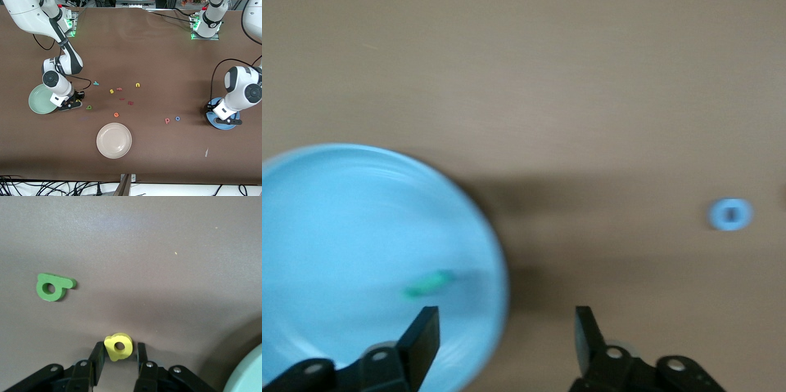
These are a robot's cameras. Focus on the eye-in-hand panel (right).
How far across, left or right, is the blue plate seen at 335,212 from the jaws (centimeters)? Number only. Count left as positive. 13
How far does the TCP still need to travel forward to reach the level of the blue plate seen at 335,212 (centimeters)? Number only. 6
